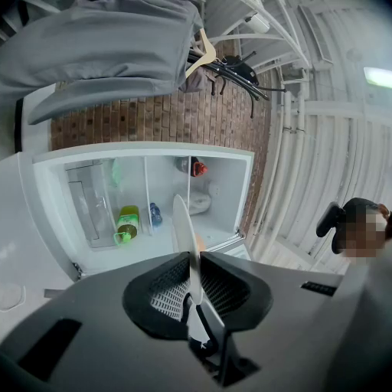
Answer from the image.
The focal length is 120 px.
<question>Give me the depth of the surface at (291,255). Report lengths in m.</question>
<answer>1.301 meters, roughly.</answer>
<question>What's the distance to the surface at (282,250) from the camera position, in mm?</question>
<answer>Estimated at 1424 millimeters.</answer>
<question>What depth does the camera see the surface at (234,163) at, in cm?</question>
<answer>That's 55.3 centimeters.</answer>
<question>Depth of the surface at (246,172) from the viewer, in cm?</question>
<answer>50.8 centimeters.</answer>
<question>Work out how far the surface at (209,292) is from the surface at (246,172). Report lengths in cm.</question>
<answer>Straight line: 51.6 centimeters.</answer>
